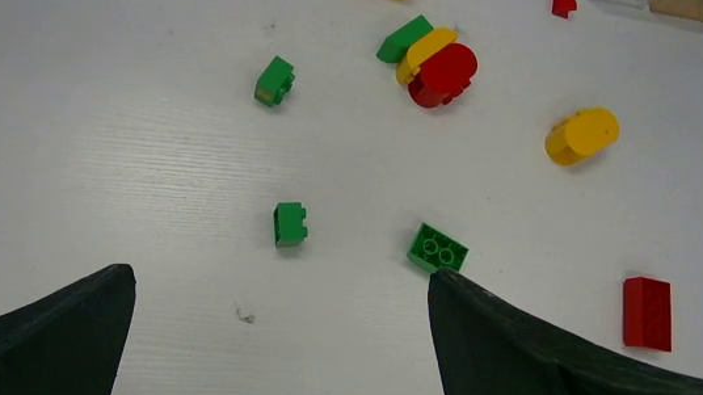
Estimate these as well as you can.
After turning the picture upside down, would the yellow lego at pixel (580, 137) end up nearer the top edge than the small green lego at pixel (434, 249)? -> no
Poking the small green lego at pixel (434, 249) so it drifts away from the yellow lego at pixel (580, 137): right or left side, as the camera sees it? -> right
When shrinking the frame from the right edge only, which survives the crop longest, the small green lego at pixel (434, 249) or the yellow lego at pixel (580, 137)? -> the small green lego
